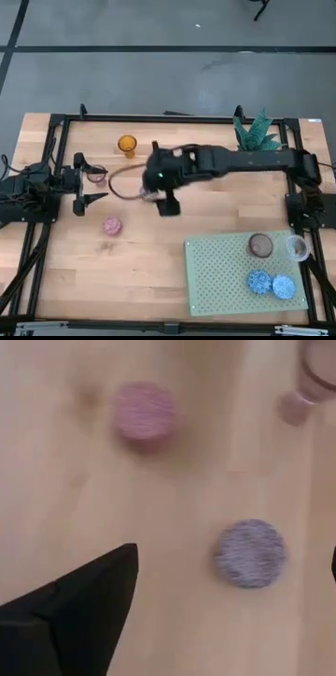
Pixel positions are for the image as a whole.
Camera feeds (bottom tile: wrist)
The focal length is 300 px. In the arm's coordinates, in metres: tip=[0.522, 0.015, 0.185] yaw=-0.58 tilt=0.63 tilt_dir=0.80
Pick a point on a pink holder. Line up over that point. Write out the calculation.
Pink holder: at (145, 411)
Going straight down, the gripper lands at: (195, 575)
Gap right in the image ≈ -0.053 m
Gap up in the image ≈ 0.148 m
Image right, in the arm's axes = (cos(yaw), sin(yaw)) = (cos(-0.58), sin(-0.58)) = (0.836, -0.548)
Image up, in the arm's axes = (-sin(yaw), cos(yaw)) = (0.548, 0.836)
Move = gap right * image right + gap up * image up = -0.053 * (0.836, -0.548) + 0.148 * (0.548, 0.836) = (0.037, 0.153) m
Goal = tip + move = (0.522, 0.015) + (0.037, 0.153) = (0.559, 0.168) m
Distance to move = sqrt(0.037^2 + 0.153^2) = 0.157 m
Lined up already (within 0.02 m)? 0.157 >= 0.02, so no
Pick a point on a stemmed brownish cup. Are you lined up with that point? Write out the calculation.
Stemmed brownish cup: at (329, 367)
Going straight down, the gripper lands at: (195, 575)
Gap right in the image ≈ 0.111 m
Gap up in the image ≈ 0.179 m
Image right, in the arm's axes = (cos(yaw), sin(yaw)) = (cos(-0.58), sin(-0.58)) = (0.836, -0.548)
Image up, in the arm's axes = (-sin(yaw), cos(yaw)) = (0.548, 0.836)
Move = gap right * image right + gap up * image up = 0.111 * (0.836, -0.548) + 0.179 * (0.548, 0.836) = (0.191, 0.089) m
Goal = tip + move = (0.522, 0.015) + (0.191, 0.089) = (0.713, 0.104) m
Distance to move = sqrt(0.191^2 + 0.089^2) = 0.211 m
Lined up (within 0.02 m)? 0.211 >= 0.02, so no
